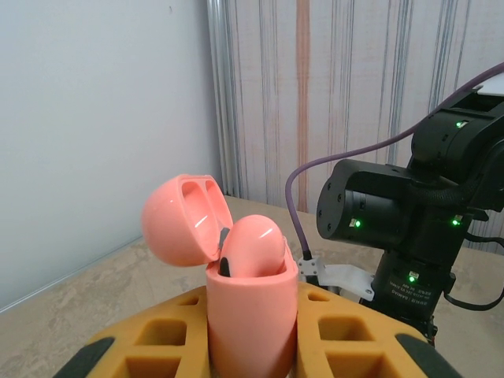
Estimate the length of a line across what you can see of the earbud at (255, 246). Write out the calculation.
True span ≈ 1.4 cm
Endpoints: (223, 246), (284, 246)
Span in pixels = 284 - 223 = 61 px
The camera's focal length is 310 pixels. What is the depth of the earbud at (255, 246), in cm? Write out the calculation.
Distance = focal length × true span / span in pixels = 310 × 1.4 / 61 = 7.1 cm
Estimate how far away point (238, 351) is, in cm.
6.3
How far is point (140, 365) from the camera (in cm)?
5.7
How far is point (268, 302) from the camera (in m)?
0.062
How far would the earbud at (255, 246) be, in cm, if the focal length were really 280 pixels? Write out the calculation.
Distance = focal length × true span / span in pixels = 280 × 1.4 / 61 = 6.4 cm
